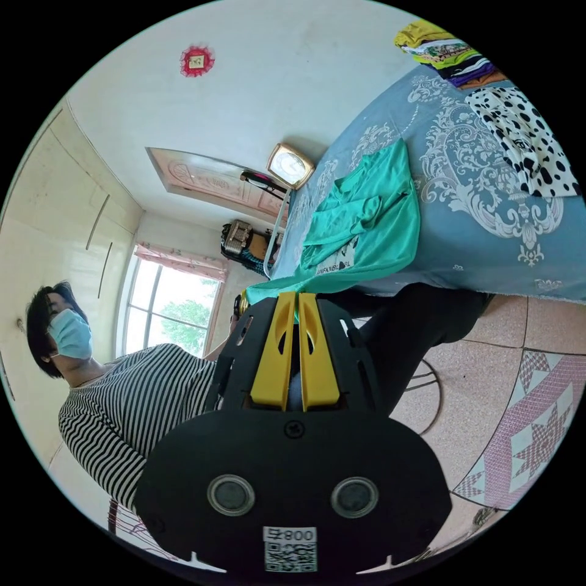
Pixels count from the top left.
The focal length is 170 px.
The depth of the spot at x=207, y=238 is 159.0 in.
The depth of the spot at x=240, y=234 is 135.4 in.
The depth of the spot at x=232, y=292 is 173.3 in.
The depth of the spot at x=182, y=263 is 153.7 in.
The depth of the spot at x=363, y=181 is 26.4 in.
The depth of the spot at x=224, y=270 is 166.7 in.
